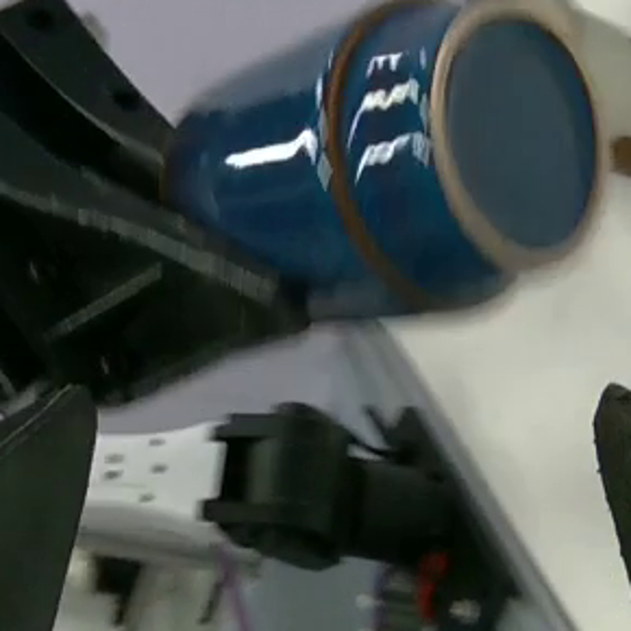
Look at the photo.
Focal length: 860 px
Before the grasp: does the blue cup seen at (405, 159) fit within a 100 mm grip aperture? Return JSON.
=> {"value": true}
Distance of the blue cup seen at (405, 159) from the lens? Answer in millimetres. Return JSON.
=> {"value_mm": 139}
